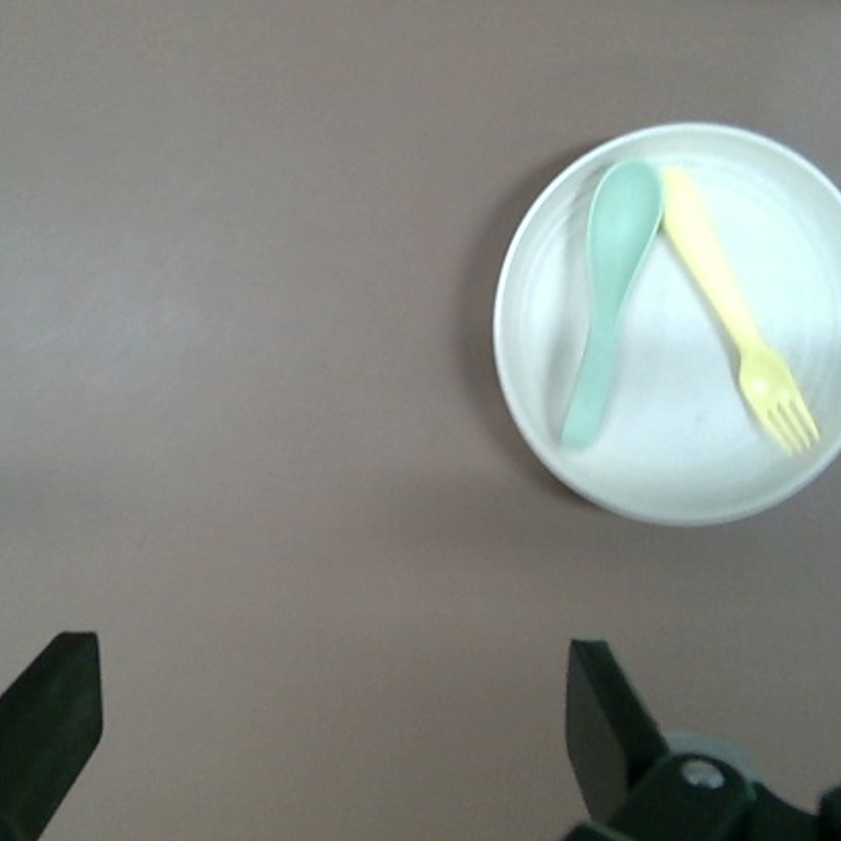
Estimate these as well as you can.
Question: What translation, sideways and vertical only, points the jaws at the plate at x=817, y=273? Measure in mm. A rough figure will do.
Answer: 239 millimeters right and 98 millimeters up

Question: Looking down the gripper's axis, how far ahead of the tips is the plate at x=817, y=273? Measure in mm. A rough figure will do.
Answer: 262 millimeters

